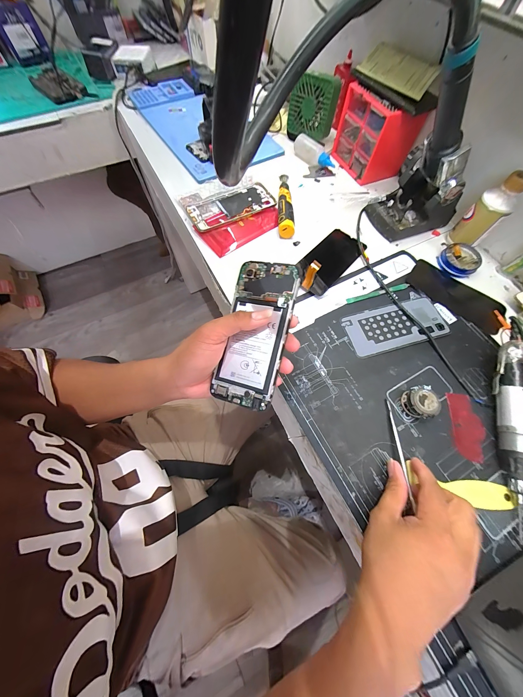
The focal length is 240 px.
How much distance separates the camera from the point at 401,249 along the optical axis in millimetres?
447

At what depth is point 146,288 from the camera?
1.29 metres

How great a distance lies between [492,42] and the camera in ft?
1.05

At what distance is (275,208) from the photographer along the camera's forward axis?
46.3 centimetres

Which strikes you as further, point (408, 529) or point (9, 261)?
point (9, 261)

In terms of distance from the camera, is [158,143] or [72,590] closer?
[72,590]

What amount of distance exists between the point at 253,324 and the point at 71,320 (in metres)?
1.30

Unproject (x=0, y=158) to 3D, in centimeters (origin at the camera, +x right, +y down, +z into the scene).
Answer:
(-58.7, -42.8, 53.5)

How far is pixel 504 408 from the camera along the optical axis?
30.3 centimetres

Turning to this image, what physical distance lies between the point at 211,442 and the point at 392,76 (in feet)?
2.45

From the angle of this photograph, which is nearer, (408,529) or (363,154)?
(408,529)

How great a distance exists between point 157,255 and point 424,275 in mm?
1342

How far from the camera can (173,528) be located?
32.0cm

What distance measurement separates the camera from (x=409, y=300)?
0.39 m

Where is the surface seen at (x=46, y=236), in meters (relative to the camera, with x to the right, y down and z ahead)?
(-0.979, -0.512, 1.083)

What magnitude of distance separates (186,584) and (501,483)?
1.526 ft

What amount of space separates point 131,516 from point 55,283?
4.482 feet

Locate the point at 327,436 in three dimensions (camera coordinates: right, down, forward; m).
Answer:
(0.085, 0.113, 0.307)

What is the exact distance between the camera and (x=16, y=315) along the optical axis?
3.500ft

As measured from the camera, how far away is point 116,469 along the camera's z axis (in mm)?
328

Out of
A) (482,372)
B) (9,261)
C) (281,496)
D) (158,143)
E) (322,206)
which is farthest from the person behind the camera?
(9,261)

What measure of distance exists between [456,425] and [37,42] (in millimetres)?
1123

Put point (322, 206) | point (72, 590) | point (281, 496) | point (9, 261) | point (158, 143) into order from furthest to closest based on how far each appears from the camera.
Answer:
point (9, 261)
point (281, 496)
point (158, 143)
point (322, 206)
point (72, 590)
